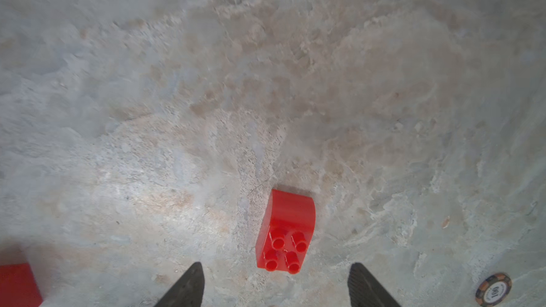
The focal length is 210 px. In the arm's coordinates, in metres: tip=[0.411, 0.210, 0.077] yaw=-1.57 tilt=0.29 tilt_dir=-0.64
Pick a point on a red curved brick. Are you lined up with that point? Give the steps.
Red curved brick: at (285, 230)
Where the gripper would land: (266, 217)
Offset right in the picture ≈ 0.012 m
Offset up in the picture ≈ -0.008 m
Picture right, in the arm's axes = (cos(yaw), sin(yaw)) = (cos(-1.57), sin(-1.57)) = (0.001, -1.000)
Picture up, in the arm's axes = (-sin(yaw), cos(yaw)) = (1.000, 0.001)
Move = offset right × picture right + offset up × picture up = 0.012 × (0.001, -1.000) + (-0.008) × (1.000, 0.001) = (-0.008, -0.012) m
Target = tip + move = (0.411, 0.210) + (-0.008, -0.012) = (0.403, 0.198) m
Length of the move = √((-0.008)² + (-0.012)²) = 0.014 m
Lined up (within 0.02 m)? 0.014 < 0.02, so yes
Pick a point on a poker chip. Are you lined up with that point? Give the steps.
Poker chip: at (493, 290)
Where the gripper would land: (266, 217)
Offset right in the picture ≈ 0.249 m
Offset up in the picture ≈ -0.113 m
Picture right, in the arm's axes = (cos(yaw), sin(yaw)) = (cos(-1.57), sin(-1.57)) = (0.001, -1.000)
Picture up, in the arm's axes = (-sin(yaw), cos(yaw)) = (1.000, 0.001)
Move = offset right × picture right + offset up × picture up = 0.249 × (0.001, -1.000) + (-0.113) × (1.000, 0.001) = (-0.113, -0.249) m
Target = tip + move = (0.411, 0.210) + (-0.113, -0.249) = (0.298, -0.039) m
Length of the move = √((-0.113)² + (-0.249)²) = 0.273 m
Lined up (within 0.02 m)? 0.273 ≥ 0.02, so no
